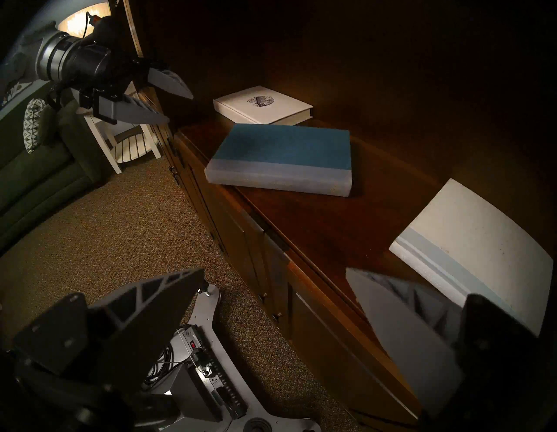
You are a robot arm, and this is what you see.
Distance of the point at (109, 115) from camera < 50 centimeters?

yes

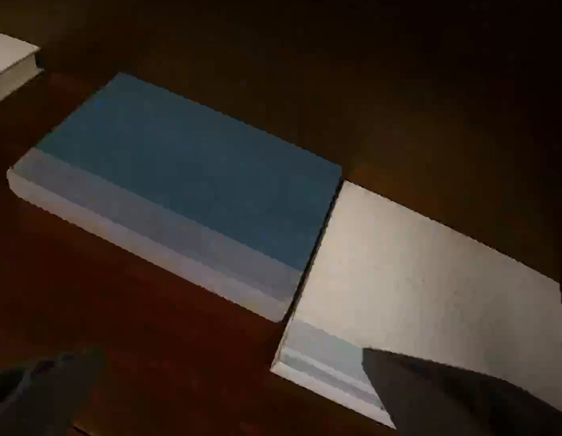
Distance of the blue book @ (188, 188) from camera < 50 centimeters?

yes

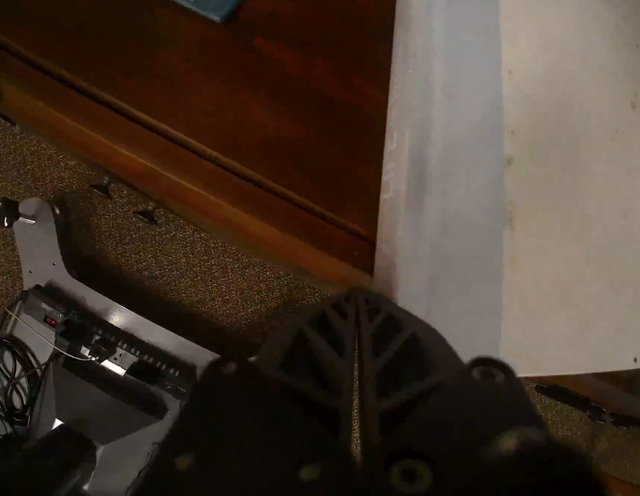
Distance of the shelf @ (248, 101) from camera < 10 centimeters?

no

